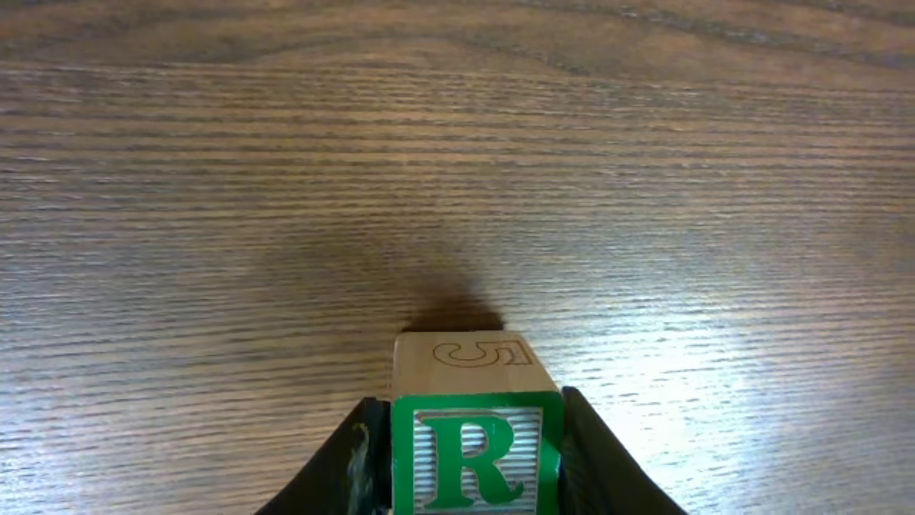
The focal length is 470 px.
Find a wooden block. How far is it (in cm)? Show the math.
Pixel: (478, 398)
Endpoints: (392, 423), (562, 423)
Apparent span = 562 - 392 = 170 px
Actual span ≈ 2.9 cm
Distance from the camera = focal length × actual span / apparent span = 470 × 2.9 / 170 = 8.0 cm
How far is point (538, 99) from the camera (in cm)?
10.4
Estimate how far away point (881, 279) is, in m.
0.136
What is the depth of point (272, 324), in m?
0.103
